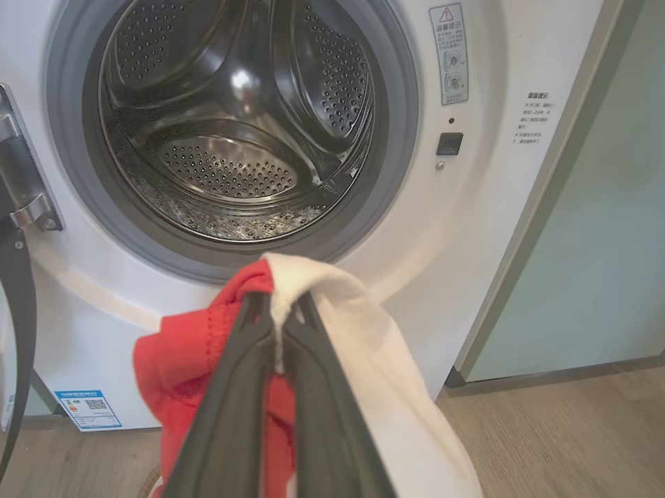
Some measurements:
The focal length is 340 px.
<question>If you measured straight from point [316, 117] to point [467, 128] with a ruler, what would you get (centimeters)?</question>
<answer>34.1cm</answer>
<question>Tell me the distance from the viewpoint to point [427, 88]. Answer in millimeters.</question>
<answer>309mm</answer>
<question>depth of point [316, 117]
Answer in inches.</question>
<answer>24.2in</answer>
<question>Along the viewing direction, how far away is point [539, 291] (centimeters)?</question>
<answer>49.3cm</answer>
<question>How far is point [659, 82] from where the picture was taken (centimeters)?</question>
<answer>33.9cm</answer>
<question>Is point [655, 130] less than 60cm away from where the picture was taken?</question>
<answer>yes</answer>
